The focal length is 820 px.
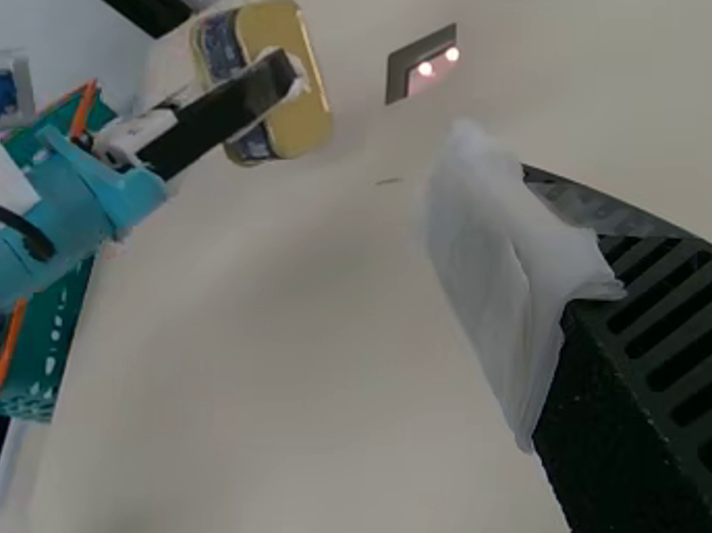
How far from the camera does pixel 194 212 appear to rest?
2.366 ft

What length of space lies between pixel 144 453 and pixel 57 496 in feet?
0.385

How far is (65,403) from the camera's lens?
0.734 meters

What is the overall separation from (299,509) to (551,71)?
0.314 metres

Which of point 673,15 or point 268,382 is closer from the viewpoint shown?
point 673,15

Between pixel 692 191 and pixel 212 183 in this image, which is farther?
pixel 212 183

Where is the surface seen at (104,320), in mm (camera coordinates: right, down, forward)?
(-235, 51, 746)

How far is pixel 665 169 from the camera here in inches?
17.81

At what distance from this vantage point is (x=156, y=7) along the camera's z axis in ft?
2.917

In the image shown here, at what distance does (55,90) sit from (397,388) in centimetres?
81.1

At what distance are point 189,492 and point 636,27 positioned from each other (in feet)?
1.384

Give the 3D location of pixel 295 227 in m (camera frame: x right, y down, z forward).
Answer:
(-0.047, -0.030, 0.624)

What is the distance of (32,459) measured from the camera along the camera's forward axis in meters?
0.931

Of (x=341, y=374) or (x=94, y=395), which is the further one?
(x=94, y=395)

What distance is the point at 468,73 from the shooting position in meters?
0.573

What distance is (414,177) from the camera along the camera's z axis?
0.568 metres

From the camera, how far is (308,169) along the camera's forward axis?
0.643 meters

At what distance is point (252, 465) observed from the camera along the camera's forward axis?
55.5 centimetres

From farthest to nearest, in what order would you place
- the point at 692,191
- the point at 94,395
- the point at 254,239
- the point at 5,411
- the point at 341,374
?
the point at 5,411, the point at 94,395, the point at 254,239, the point at 341,374, the point at 692,191

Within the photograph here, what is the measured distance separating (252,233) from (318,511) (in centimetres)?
23.7

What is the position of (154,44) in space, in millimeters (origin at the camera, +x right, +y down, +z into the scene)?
(-237, -262, 927)

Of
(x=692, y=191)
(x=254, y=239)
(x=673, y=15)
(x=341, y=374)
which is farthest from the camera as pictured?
(x=254, y=239)

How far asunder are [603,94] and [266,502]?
326mm
